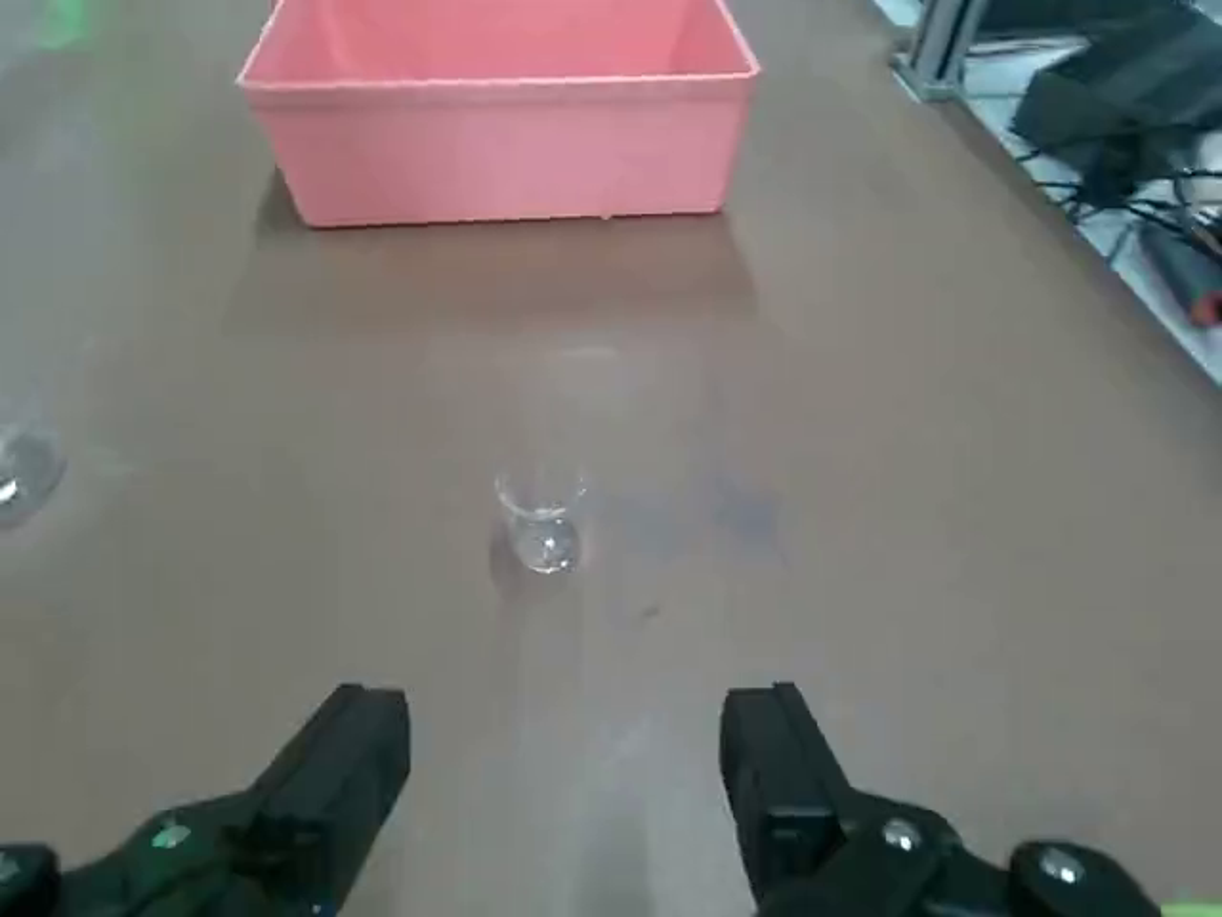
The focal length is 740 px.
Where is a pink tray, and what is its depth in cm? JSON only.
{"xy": [405, 109], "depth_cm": 45.1}
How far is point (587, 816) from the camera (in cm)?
27.7
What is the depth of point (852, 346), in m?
0.453
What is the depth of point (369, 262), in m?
0.495
